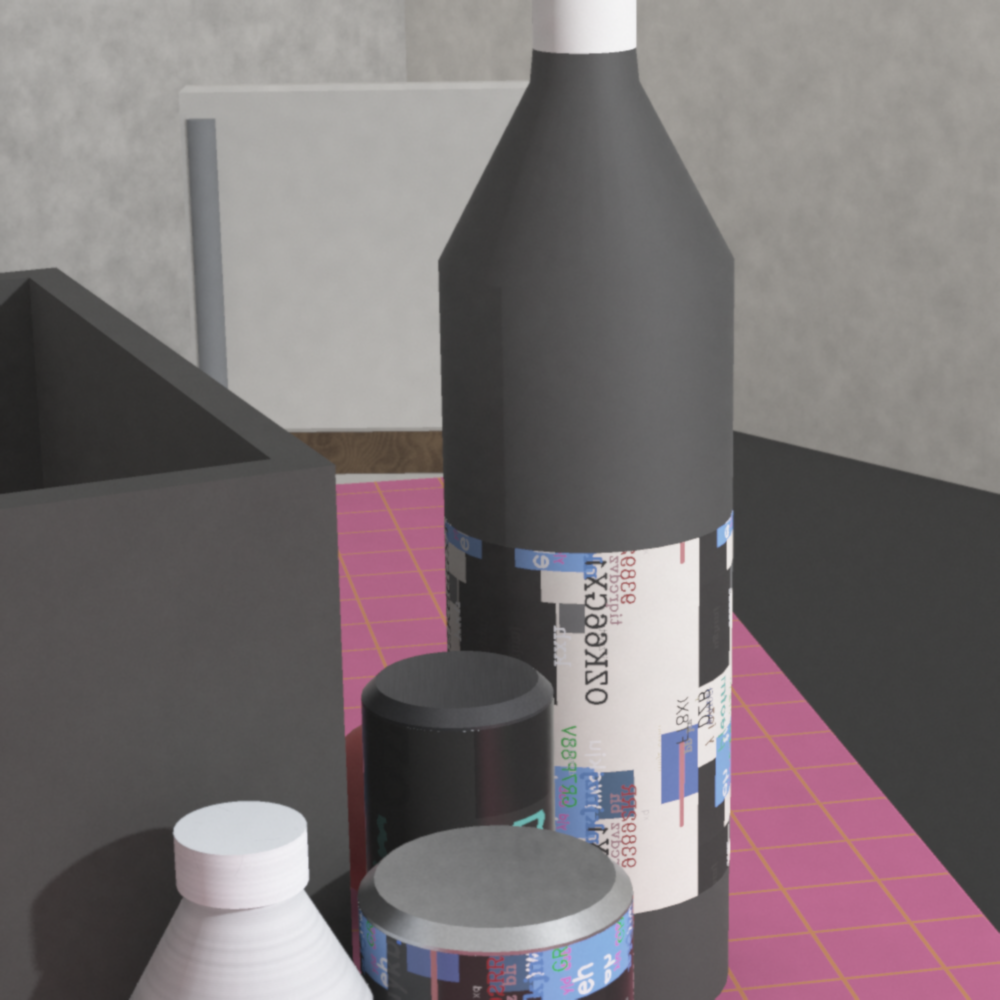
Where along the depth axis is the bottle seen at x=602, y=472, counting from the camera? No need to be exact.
0.8 meters

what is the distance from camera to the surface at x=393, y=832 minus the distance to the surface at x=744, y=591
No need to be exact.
-3.0 meters

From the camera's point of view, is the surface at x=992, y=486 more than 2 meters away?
Yes

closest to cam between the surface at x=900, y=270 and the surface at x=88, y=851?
The surface at x=88, y=851

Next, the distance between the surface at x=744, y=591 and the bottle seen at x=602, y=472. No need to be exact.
3.0 meters

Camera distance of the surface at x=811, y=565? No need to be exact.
3.8 meters

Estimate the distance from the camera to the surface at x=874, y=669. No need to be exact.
3.4 meters

